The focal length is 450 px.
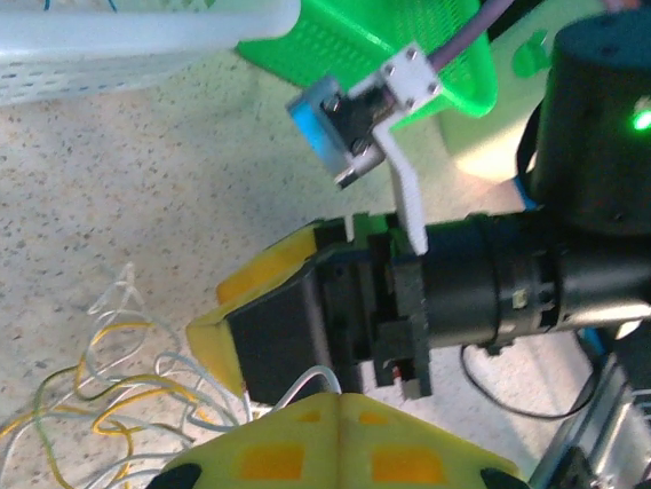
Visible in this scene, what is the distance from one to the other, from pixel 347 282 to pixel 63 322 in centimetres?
14.4

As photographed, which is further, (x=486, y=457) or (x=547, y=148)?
(x=547, y=148)

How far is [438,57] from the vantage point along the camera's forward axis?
156 mm

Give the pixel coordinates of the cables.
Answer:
(93, 405)

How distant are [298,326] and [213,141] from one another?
0.619 feet

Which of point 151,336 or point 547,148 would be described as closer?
point 547,148

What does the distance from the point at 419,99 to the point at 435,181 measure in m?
0.328

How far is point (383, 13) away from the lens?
0.511 metres

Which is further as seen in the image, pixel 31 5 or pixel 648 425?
pixel 648 425

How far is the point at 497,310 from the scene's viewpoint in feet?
0.580

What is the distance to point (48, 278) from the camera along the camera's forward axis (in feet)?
0.702

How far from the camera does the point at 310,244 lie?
0.742ft

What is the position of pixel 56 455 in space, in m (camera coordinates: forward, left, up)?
(0.192, 0.117, -0.092)

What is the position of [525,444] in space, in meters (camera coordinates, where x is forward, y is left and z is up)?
(0.412, -0.191, -0.190)

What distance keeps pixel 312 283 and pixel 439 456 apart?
9.6 centimetres

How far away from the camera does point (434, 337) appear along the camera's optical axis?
18.2 cm

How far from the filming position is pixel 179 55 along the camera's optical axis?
23.4 cm

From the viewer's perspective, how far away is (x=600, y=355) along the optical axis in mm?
599
